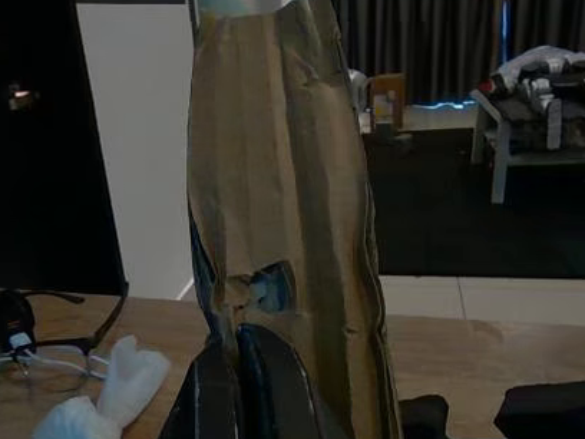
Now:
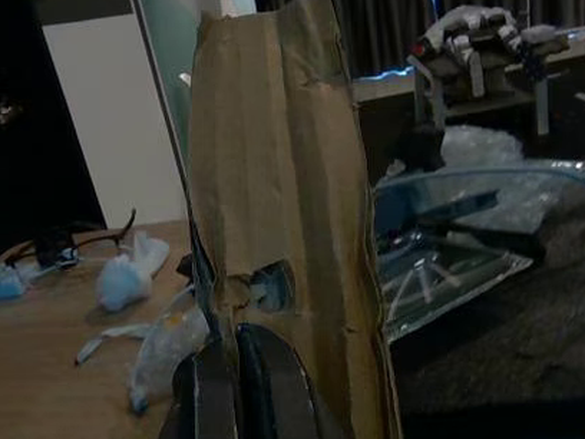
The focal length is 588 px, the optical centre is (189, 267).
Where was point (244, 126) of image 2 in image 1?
moved
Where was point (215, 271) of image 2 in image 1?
moved
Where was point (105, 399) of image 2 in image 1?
out of view
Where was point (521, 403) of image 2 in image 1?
out of view
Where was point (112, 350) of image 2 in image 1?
out of view
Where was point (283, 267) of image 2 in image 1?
moved
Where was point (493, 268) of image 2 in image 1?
out of view
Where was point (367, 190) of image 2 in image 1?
on the gripper
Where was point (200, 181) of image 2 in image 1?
moved
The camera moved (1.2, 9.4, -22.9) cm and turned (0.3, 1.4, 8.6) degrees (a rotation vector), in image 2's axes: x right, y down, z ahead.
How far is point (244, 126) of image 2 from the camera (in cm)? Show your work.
Same point in image 1: it moved, so can't triangulate
Estimated depth ≈ 14.5 cm
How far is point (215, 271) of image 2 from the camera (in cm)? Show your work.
Same point in image 1: it moved, so can't triangulate
Estimated depth ≈ 13.3 cm
